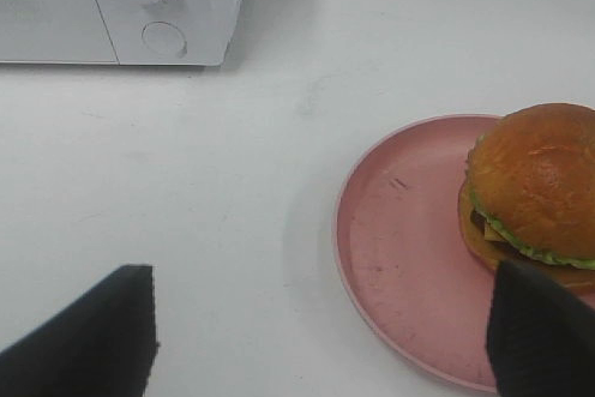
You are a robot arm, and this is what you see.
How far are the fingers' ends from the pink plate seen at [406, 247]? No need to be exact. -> about 12 inches
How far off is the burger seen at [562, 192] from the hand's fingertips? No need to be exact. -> about 10 inches
